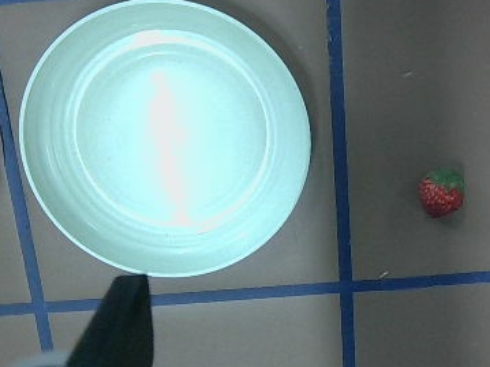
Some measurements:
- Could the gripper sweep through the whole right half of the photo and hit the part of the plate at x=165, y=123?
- no
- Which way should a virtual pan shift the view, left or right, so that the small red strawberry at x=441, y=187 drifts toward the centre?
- right
